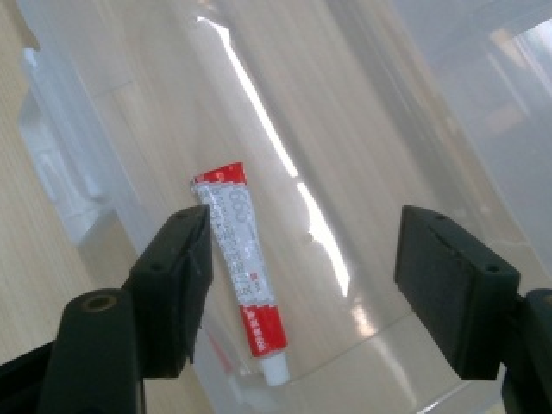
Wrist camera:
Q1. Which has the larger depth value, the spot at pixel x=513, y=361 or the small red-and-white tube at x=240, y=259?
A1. The small red-and-white tube at x=240, y=259.

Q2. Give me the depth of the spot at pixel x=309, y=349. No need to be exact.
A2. 0.23 metres.

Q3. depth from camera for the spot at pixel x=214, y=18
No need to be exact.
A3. 0.25 metres.

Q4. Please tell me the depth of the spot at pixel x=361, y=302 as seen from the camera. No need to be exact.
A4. 0.23 metres.

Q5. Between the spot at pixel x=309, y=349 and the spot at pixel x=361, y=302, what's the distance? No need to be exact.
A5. 0.04 metres.

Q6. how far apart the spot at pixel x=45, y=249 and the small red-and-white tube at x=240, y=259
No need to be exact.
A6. 0.12 metres.

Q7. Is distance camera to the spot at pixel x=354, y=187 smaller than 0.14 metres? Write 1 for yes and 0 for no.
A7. 0

